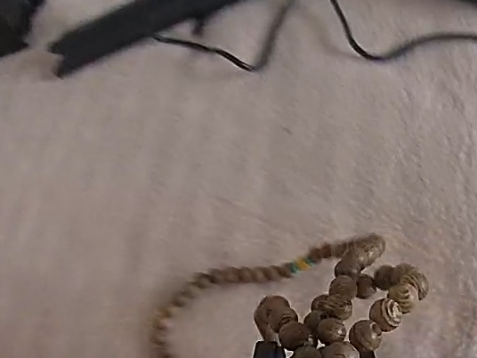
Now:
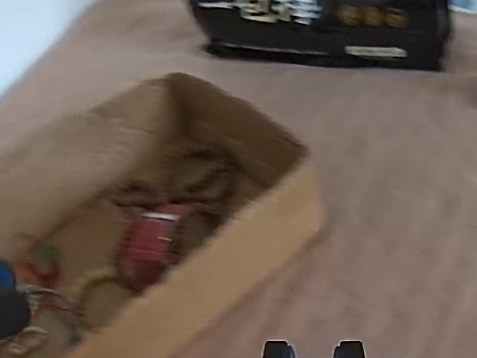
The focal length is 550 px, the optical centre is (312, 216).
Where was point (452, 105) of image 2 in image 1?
[23, 85]
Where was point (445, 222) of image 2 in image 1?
out of view
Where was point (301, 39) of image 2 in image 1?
out of view
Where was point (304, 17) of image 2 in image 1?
out of view
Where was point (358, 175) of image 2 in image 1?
out of view
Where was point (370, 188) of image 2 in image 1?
out of view
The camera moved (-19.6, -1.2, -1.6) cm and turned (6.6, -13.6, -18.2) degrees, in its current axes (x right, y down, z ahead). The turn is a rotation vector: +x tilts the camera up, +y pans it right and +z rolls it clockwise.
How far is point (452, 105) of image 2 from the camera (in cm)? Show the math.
Same point in image 1: (23, 85)
Lens distortion: too large to triangulate
Depth by eye ≈ 41.1 cm
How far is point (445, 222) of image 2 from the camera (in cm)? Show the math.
Same point in image 1: out of view, so can't triangulate
Depth by eye ≈ 33.1 cm
